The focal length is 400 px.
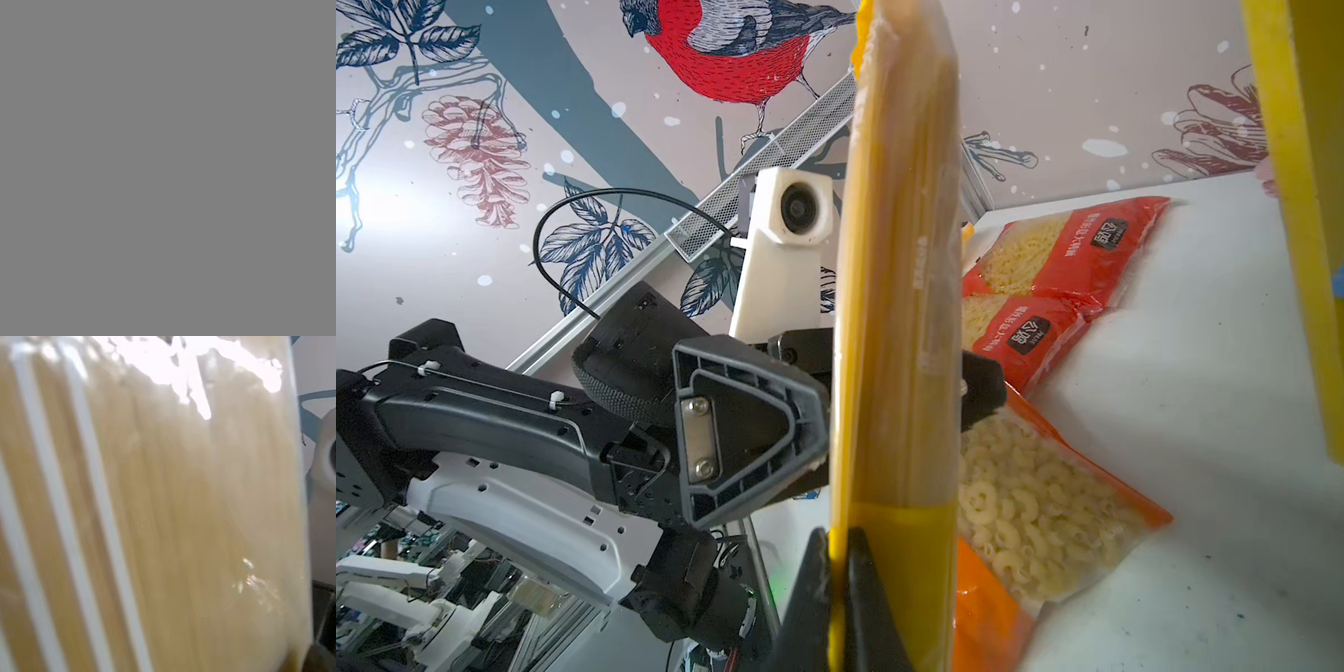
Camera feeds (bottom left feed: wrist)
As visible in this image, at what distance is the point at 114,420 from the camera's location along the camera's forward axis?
52mm

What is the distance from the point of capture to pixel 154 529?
0.200ft

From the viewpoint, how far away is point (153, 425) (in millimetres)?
56

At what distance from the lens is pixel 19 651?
2.20 inches

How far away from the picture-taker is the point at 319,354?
2.080ft

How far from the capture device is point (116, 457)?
0.176 ft

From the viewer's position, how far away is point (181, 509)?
0.063 metres

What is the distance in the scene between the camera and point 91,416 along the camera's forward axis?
0.050m
